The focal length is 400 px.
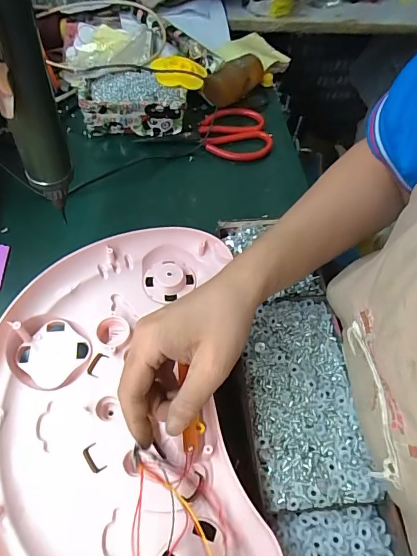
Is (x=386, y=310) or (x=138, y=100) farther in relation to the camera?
(x=138, y=100)

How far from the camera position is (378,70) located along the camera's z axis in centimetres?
82.9

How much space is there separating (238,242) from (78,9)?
513mm

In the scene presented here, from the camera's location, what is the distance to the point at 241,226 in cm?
45.4

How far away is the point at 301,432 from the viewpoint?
34.3 centimetres

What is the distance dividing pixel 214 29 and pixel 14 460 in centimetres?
74.0

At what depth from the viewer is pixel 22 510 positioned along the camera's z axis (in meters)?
0.29

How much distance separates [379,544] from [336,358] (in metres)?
0.15

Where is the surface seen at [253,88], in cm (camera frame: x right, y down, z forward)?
(6.9, -29.5, 63.9)

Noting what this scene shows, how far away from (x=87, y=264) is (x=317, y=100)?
1035 mm

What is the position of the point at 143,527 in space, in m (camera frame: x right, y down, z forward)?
(-0.052, 0.196, 0.310)

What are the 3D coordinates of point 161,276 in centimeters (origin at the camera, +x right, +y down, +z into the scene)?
(-4.8, -0.1, 41.0)

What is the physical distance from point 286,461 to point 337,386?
8.2 cm

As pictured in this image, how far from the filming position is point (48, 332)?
0.38m

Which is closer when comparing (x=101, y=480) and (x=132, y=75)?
(x=101, y=480)

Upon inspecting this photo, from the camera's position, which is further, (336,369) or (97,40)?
(97,40)

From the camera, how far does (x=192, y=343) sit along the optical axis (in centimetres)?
27.9

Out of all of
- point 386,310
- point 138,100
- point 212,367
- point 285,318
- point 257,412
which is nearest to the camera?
point 386,310

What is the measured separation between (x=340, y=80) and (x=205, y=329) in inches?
44.21

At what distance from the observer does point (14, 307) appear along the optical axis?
0.36 m

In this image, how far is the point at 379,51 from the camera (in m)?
0.79

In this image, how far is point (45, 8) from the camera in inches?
25.41

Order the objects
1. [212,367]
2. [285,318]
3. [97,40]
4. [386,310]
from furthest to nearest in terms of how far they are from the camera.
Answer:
[97,40] → [285,318] → [212,367] → [386,310]
